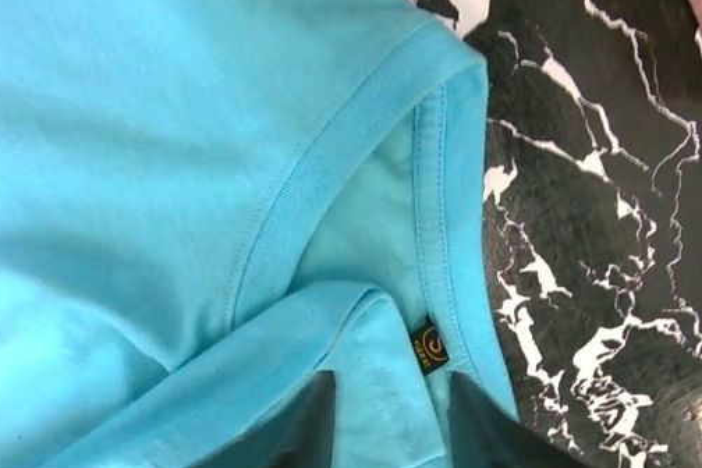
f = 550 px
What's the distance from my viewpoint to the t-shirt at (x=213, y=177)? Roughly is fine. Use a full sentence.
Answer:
As far as I can tell, the t-shirt is 17cm from the camera.
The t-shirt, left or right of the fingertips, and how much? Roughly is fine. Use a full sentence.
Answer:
Seen from the wrist camera, the t-shirt is offset from the fingertips by 6cm to the left.
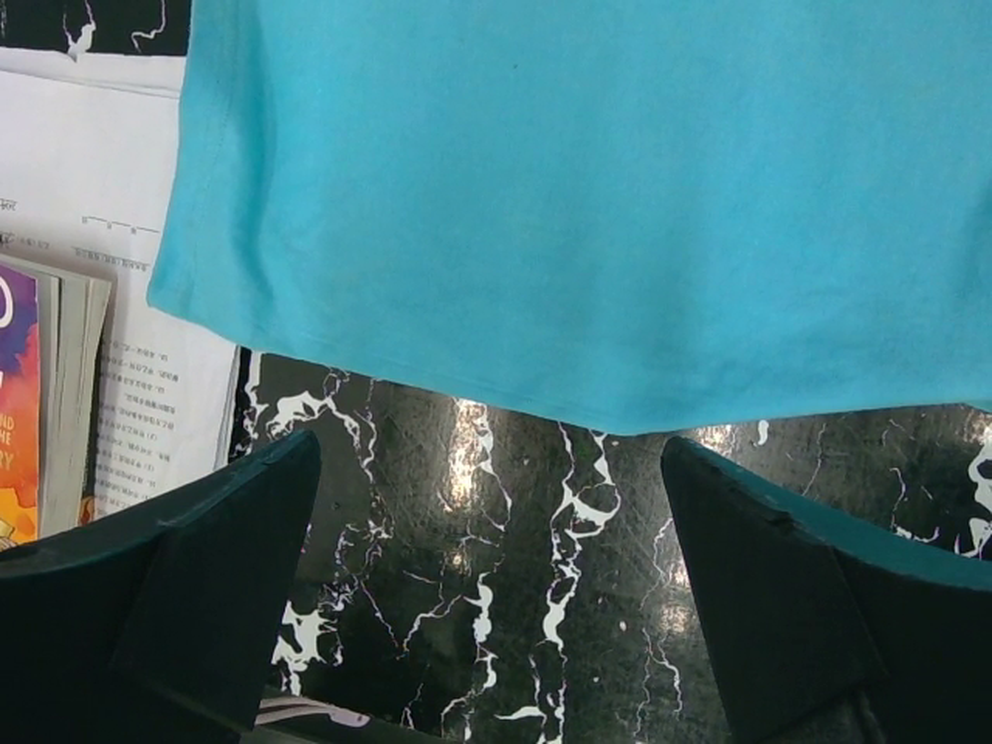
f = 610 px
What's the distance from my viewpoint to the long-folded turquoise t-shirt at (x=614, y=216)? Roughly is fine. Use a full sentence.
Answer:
As far as I can tell, the long-folded turquoise t-shirt is 24cm from the camera.
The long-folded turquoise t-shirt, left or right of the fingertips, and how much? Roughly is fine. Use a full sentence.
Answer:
Seen from the wrist camera, the long-folded turquoise t-shirt is offset from the fingertips by 5cm to the right.
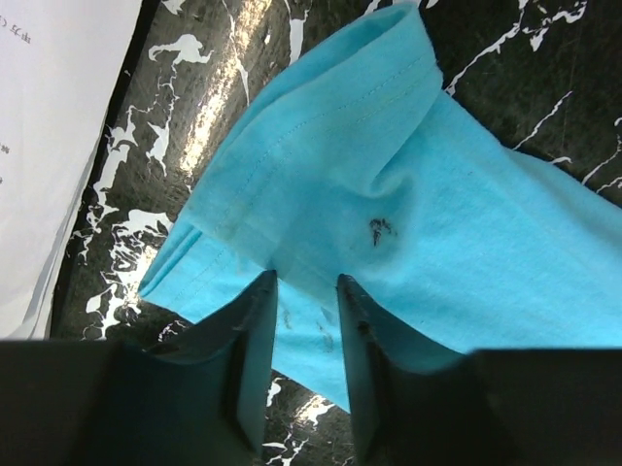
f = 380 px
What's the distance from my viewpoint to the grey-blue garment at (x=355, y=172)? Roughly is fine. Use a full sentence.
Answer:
As far as I can tell, the grey-blue garment is 14cm from the camera.
